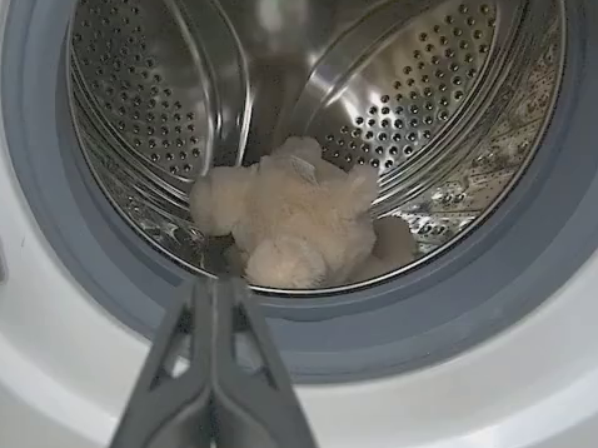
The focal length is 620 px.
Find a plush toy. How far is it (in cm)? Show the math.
Location: (288, 204)
Edges: (192, 213), (368, 213)
Size in the image = 368 - 192 = 176 px
Physical size ~ 16.4 cm
Depth = focal length * physical size / size in the image = 620 * 16.4 / 176 = 57.8 cm
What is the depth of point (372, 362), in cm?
40.0
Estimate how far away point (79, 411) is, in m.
0.42
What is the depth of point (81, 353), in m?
0.41
